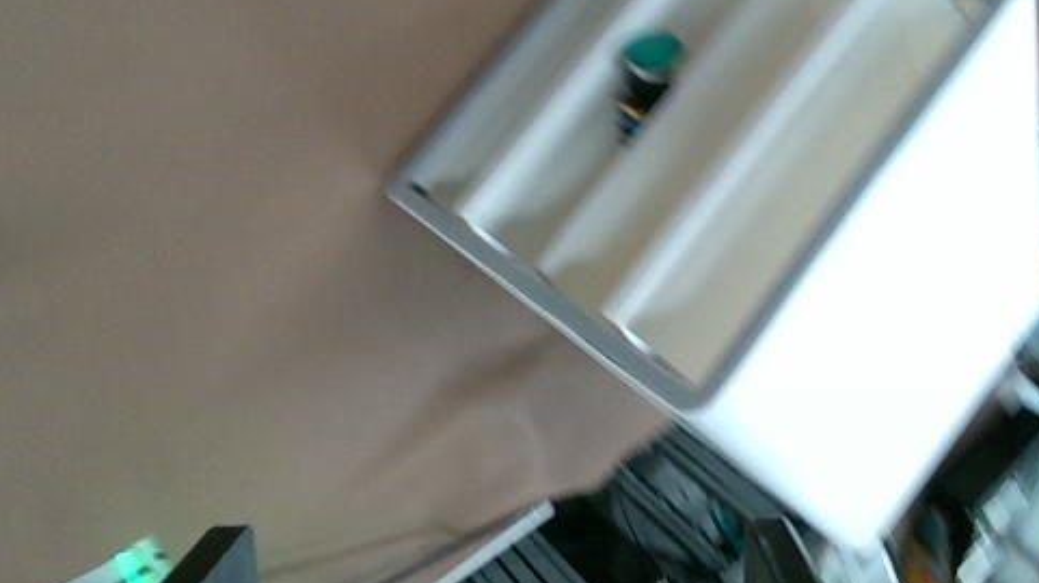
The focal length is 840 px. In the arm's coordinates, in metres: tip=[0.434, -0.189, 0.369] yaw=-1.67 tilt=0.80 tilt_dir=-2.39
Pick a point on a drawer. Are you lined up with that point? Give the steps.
Drawer: at (554, 96)
Going straight down, the gripper lands at: (71, 32)
Gap right in the picture ≈ 0.238 m
Gap up in the picture ≈ -0.077 m
Picture right, in the arm's axes = (cos(yaw), sin(yaw)) = (cos(-1.67), sin(-1.67)) = (-0.099, -0.995)
Picture up, in the arm's axes = (-sin(yaw), cos(yaw)) = (0.995, -0.099)
Move = gap right × picture right + gap up × picture up = 0.238 × (-0.099, -0.995) + (-0.077) × (0.995, -0.099) = (-0.100, -0.229) m
New position = tip + move = (0.434, -0.189) + (-0.100, -0.229) = (0.334, -0.418) m
Length of the move = √((-0.100)² + (-0.229)²) = 0.250 m
Lined up (within 0.02 m)? 0.250 ≥ 0.02, so no
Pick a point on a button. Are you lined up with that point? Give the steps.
Button: at (651, 68)
Going straight down, the gripper lands at: (71, 32)
Gap right in the picture ≈ 0.294 m
Gap up in the picture ≈ -0.065 m
Picture right, in the arm's axes = (cos(yaw), sin(yaw)) = (cos(-1.67), sin(-1.67)) = (-0.099, -0.995)
Picture up, in the arm's axes = (-sin(yaw), cos(yaw)) = (0.995, -0.099)
Move = gap right × picture right + gap up × picture up = 0.294 × (-0.099, -0.995) + (-0.065) × (0.995, -0.099) = (-0.094, -0.286) m
New position = tip + move = (0.434, -0.189) + (-0.094, -0.286) = (0.340, -0.475) m
Length of the move = √((-0.094)² + (-0.286)²) = 0.301 m
Lined up (within 0.02 m)? 0.301 ≥ 0.02, so no
